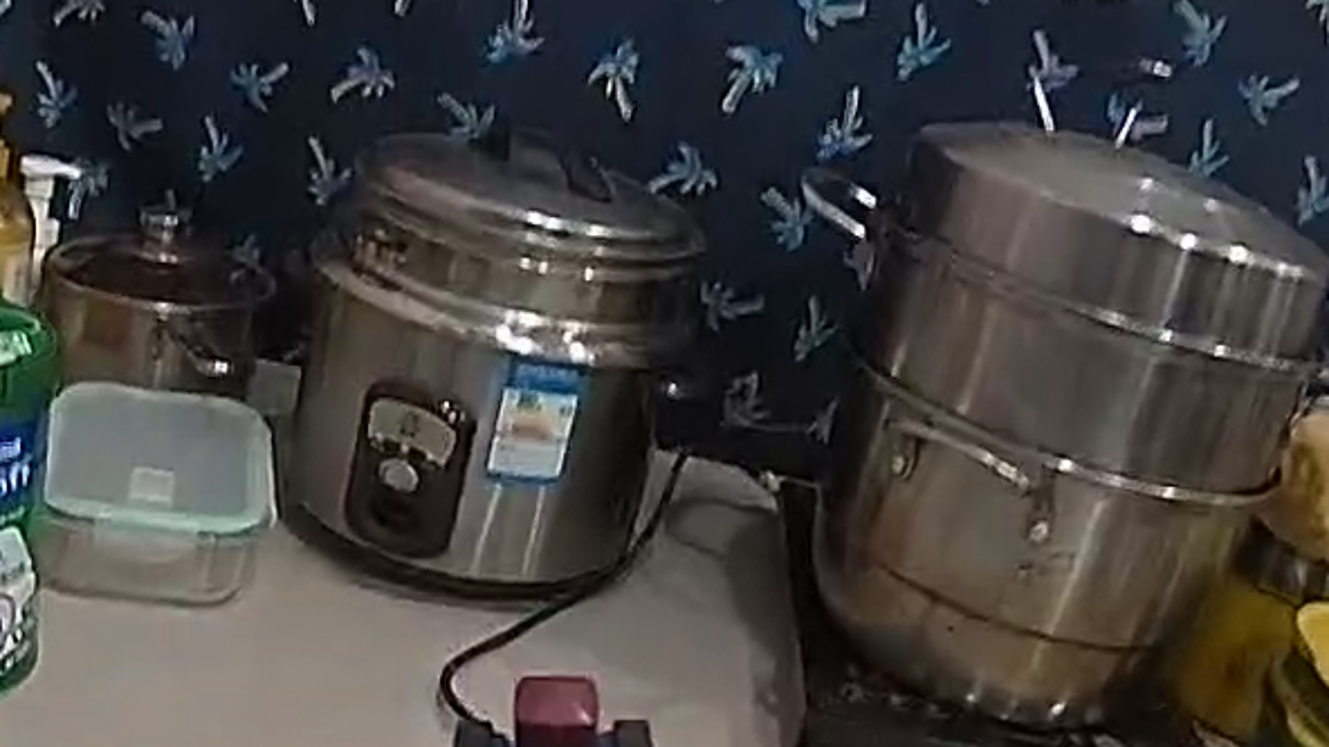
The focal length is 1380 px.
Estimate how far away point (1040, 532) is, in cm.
72.6
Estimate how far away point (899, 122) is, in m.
1.032
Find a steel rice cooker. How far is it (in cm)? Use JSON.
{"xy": [506, 306], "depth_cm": 82.1}
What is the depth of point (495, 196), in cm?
82.3
